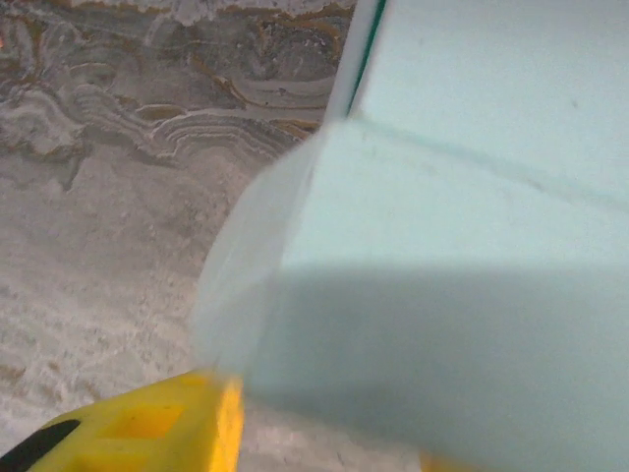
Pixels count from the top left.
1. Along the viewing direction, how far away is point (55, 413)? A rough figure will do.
134mm
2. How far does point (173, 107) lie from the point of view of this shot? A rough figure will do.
134mm
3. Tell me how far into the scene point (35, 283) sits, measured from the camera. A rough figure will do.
134mm
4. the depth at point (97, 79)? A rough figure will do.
134mm
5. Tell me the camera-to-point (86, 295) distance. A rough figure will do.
134mm
